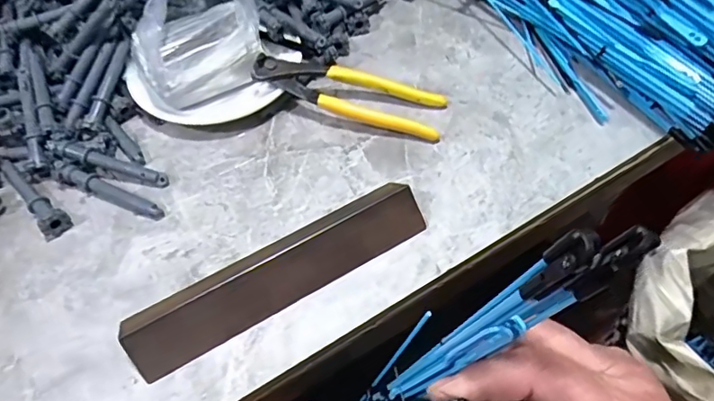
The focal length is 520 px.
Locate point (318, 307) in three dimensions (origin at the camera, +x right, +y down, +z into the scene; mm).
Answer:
(-26, 73, 359)

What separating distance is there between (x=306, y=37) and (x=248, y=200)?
0.170 m

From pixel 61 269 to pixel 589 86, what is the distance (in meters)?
0.458

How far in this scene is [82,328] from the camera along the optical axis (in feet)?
1.172

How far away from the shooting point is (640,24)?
435 millimetres

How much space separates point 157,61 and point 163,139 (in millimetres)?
67

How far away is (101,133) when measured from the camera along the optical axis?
43.6 centimetres

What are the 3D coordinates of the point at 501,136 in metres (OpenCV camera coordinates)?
(0.121, -0.054, 0.439)

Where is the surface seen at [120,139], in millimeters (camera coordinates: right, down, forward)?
(-202, -52, 443)

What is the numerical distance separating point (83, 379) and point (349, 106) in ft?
0.915

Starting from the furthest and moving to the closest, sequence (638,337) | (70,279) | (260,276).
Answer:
(638,337) → (70,279) → (260,276)

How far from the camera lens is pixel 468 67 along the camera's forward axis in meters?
0.486

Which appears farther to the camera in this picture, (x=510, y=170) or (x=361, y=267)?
(x=510, y=170)

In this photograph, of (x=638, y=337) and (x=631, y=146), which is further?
(x=638, y=337)

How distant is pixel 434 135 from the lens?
17.12 inches

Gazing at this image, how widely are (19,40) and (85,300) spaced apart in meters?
0.263

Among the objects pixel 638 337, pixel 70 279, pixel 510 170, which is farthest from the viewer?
pixel 638 337

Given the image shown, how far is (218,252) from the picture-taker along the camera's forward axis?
38.6cm

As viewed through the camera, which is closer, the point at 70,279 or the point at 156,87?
the point at 70,279

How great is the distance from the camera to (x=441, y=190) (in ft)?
1.345

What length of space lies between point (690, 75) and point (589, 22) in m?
0.093

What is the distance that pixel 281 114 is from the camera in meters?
0.461

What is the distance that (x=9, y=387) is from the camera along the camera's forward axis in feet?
1.108
